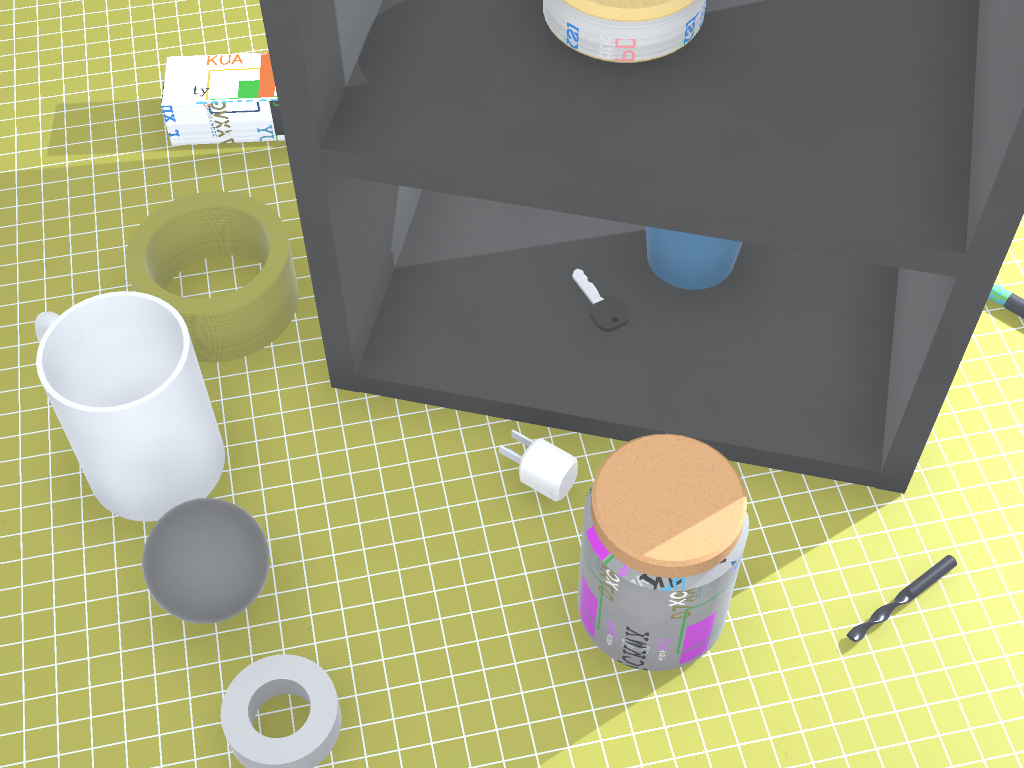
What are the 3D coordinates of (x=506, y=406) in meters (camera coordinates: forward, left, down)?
(0.835, 0.003, 0.013)

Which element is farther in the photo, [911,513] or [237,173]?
[237,173]

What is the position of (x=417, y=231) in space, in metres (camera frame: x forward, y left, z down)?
(0.911, 0.061, -0.098)

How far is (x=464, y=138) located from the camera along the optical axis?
0.695 m

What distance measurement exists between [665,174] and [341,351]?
24.2cm

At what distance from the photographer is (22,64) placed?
40.55 inches

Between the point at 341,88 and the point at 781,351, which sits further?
the point at 781,351

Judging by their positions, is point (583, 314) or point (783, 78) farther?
point (583, 314)

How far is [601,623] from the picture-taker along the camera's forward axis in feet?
2.392

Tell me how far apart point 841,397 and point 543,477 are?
18.6 centimetres

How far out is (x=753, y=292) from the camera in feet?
2.888

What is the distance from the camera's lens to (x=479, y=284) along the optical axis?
88.5cm

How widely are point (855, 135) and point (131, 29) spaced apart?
593mm

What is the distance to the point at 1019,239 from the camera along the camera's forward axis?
3.043ft

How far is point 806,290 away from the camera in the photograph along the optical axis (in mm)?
881

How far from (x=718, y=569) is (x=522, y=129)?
23.5cm

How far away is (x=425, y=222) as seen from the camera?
36.05 inches

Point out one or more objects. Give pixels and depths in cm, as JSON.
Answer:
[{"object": "ball", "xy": [206, 560], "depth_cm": 72.1}]
